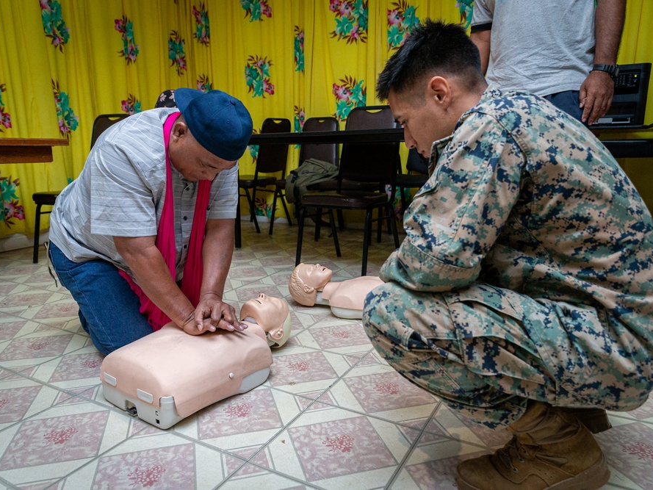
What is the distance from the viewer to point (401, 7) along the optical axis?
11.2 ft

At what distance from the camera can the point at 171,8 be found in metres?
4.22

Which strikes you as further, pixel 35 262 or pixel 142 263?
pixel 35 262

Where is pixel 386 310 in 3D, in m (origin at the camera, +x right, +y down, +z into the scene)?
(0.11, 0.12, 0.85)

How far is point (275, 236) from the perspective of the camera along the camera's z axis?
3.64m

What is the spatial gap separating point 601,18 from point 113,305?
1844 millimetres

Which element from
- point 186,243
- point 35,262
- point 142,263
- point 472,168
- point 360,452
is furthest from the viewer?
point 35,262

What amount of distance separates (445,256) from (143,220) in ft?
2.77

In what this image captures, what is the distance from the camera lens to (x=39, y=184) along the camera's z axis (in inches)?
128

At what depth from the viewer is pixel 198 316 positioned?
1.25 m

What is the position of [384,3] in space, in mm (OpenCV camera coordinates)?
(443, -1849, 3452)

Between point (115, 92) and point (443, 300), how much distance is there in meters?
3.79

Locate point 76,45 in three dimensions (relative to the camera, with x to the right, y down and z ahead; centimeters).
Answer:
(-192, -152, 340)

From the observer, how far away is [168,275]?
1.26 meters

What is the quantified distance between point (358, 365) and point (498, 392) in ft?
2.22

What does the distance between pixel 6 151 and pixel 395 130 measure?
1.96 metres

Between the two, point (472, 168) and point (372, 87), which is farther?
point (372, 87)

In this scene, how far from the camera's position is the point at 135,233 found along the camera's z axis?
120 cm

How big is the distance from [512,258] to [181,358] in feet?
2.66

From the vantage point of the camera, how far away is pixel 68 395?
1281 mm

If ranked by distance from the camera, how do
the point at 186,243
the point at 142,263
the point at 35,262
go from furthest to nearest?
the point at 35,262
the point at 186,243
the point at 142,263

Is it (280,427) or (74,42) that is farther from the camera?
(74,42)

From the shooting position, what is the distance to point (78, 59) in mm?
3431
